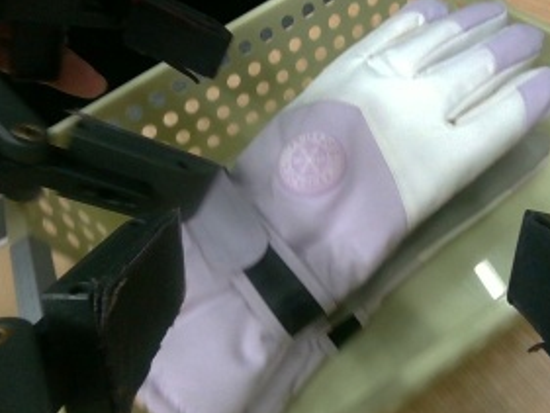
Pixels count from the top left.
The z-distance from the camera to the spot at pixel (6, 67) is 6.4 inches.
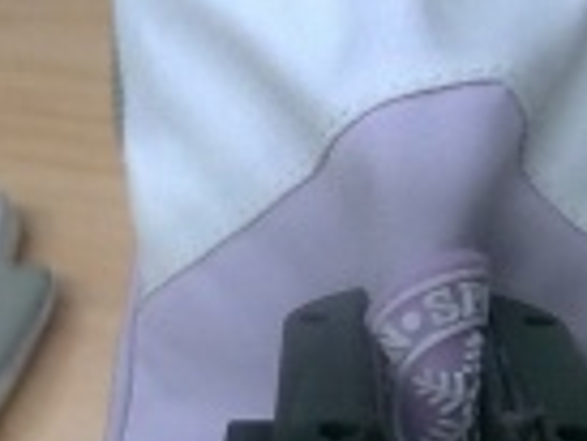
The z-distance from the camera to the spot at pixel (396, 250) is 3.7 inches.
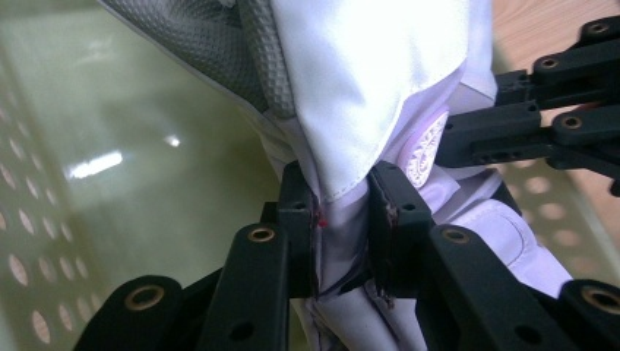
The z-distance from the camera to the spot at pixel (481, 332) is 1.9 inches.
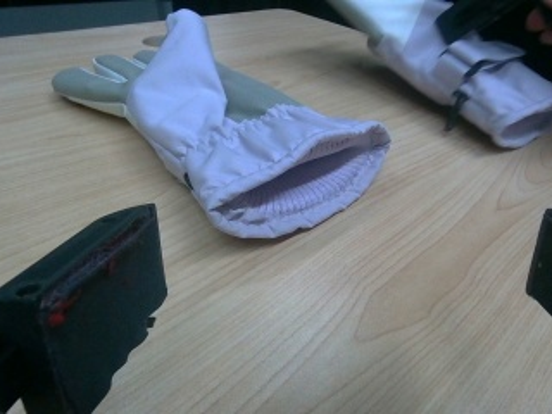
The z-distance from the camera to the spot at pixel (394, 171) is 9.2 inches.
